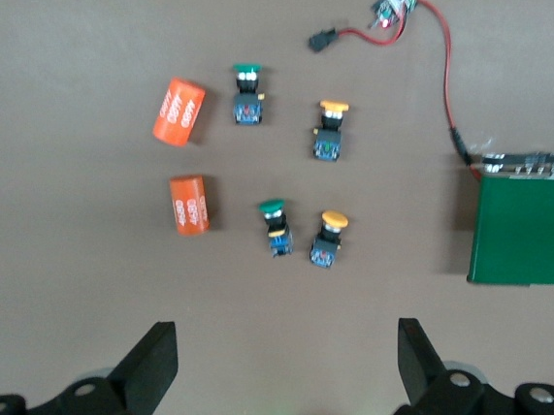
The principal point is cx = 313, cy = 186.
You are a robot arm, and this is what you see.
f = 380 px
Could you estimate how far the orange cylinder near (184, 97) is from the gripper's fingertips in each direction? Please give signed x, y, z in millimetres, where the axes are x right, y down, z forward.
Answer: (-157, -178, 322)
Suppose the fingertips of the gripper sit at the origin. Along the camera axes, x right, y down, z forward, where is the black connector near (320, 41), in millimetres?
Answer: (20, -254, 330)
